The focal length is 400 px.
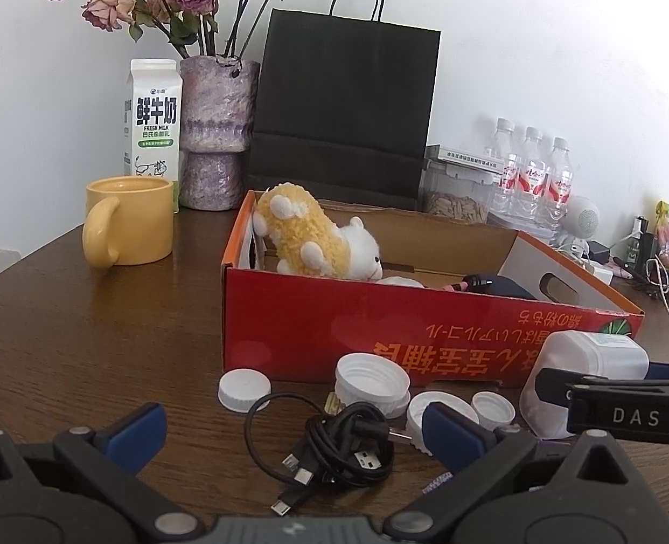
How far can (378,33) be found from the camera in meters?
0.521

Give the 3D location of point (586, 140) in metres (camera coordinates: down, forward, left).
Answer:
(-0.275, 0.671, -0.517)

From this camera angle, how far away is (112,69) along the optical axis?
0.603 metres

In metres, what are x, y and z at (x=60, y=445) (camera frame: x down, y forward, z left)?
(0.039, 0.071, 0.063)

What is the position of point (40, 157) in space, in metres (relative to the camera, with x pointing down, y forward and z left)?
(-0.256, 0.649, 0.600)

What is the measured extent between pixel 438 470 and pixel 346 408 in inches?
2.43

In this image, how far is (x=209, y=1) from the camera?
0.430 meters

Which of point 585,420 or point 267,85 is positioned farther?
point 267,85

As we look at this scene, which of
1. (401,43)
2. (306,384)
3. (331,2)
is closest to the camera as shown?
(306,384)

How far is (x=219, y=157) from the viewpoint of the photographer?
1.897 feet

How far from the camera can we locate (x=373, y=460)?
18.0 cm

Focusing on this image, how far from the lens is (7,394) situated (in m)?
0.169

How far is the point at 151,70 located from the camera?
480mm

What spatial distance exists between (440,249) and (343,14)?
0.442 metres

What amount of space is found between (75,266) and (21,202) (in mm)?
559

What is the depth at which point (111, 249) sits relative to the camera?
0.347m

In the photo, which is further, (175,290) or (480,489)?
(175,290)

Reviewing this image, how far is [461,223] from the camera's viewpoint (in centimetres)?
45.5

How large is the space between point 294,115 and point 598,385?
1.717ft

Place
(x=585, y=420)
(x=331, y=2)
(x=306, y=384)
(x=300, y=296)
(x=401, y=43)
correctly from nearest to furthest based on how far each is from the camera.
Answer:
(x=585, y=420)
(x=300, y=296)
(x=306, y=384)
(x=401, y=43)
(x=331, y=2)

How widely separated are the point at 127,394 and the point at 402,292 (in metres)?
0.166

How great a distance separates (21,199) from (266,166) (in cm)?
58.4

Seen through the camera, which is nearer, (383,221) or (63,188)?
(383,221)
